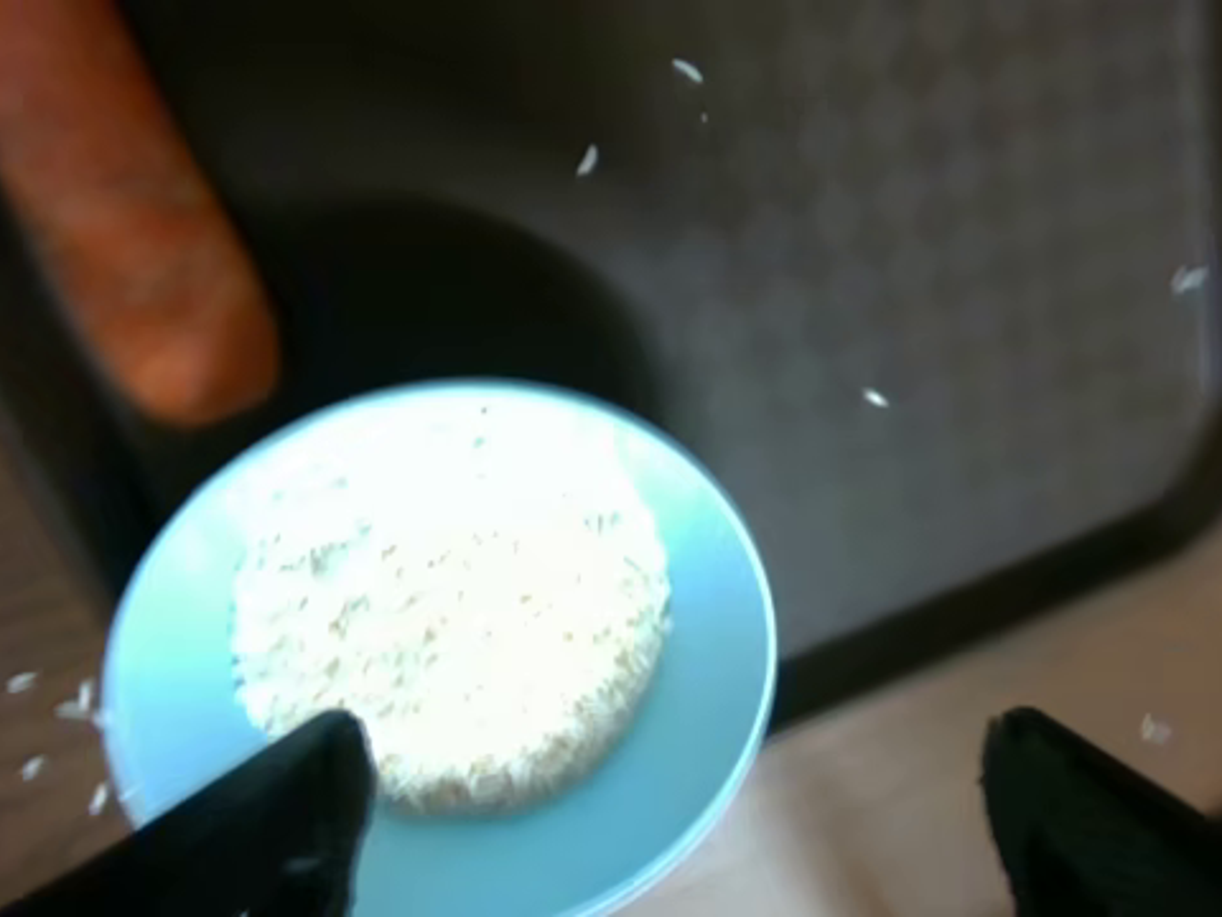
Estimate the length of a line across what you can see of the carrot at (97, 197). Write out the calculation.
Physical size ~ 2.9 cm
Edges: (25, 234), (188, 151)
Size in the image = sqrt((188 - 25)**2 + (234 - 151)**2) = 183 px
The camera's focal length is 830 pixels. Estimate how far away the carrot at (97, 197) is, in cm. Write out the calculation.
Distance = focal length * physical size / size in the image = 830 * 2.9 / 183 = 13.2 cm
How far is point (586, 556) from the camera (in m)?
0.183
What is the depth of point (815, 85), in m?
0.184
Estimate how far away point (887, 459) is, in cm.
21.7
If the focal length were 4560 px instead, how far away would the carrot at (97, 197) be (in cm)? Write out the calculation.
Distance = focal length * physical size / size in the image = 4560 * 2.9 / 183 = 72.3 cm
